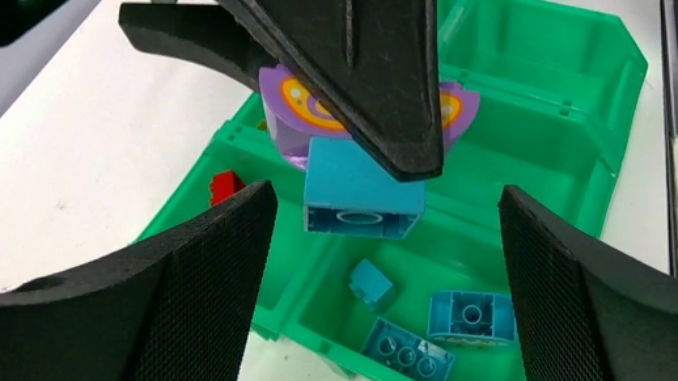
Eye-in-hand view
If this shot were displayed mirrored, like a selfie preview, is the red lego at pixel 225,183 on the right or left of the blue lego at pixel 352,197?
1) left
2) right
2
Which way, leftward or rightward in the camera's view, must the red lego at pixel 225,183 be slid to knock into the blue lego at pixel 352,197?
1) leftward
2) rightward
2
With two side-by-side cameras at this spot, which would have the smaller pixel offset between views: the blue lego at pixel 352,197 or the red lego at pixel 225,183?
1) the blue lego
2) the red lego
2
